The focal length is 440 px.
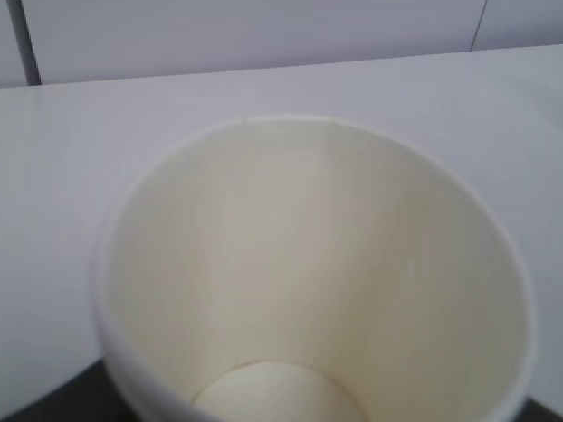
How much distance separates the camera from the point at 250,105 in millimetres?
288

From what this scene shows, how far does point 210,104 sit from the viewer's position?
28.5 cm

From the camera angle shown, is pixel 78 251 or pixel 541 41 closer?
pixel 78 251

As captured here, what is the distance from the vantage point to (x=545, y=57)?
16.25 inches

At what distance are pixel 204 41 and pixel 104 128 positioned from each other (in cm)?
11.3

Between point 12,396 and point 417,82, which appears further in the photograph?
point 417,82

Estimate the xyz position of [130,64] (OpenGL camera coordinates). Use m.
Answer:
(-0.105, 0.102, -0.310)

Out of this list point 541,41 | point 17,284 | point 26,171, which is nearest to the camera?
point 17,284

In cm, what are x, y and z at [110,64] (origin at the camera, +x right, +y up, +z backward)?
(-11.7, 10.1, -30.5)

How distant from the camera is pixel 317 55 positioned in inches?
14.32

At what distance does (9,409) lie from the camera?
12.6cm

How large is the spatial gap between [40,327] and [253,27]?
10.16 inches

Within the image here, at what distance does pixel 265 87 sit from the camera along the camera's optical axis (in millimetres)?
311

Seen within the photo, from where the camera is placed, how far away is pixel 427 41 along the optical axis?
0.399m

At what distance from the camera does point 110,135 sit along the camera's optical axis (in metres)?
0.244

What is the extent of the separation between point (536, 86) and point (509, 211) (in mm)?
191

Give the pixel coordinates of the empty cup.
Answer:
(310, 285)

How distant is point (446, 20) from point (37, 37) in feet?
1.071
